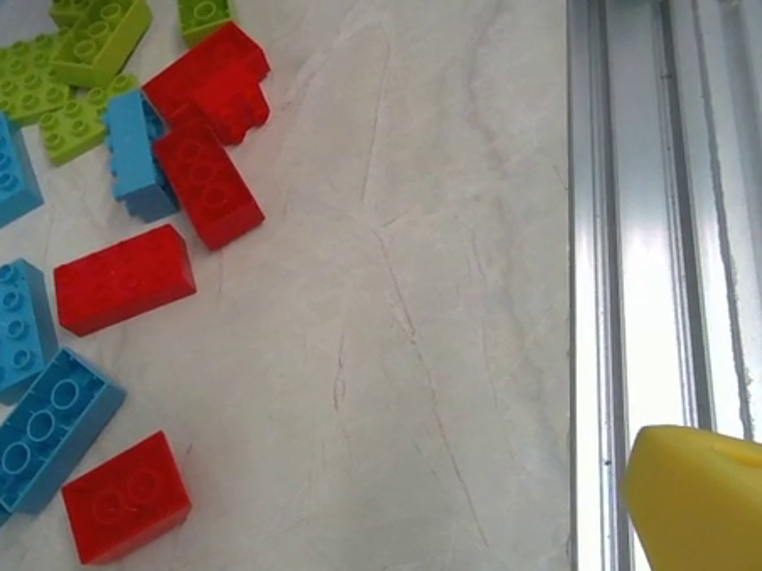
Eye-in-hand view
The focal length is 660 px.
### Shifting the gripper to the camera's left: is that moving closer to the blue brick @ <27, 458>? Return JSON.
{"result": "yes"}

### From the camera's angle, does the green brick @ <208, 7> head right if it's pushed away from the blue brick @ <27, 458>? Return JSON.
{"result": "yes"}

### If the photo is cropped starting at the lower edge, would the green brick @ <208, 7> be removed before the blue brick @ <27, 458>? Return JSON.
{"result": "no"}

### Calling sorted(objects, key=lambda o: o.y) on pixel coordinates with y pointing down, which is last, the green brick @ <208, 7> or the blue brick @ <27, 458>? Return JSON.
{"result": "the blue brick"}

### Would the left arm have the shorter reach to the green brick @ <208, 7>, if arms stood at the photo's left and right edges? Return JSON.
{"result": "yes"}

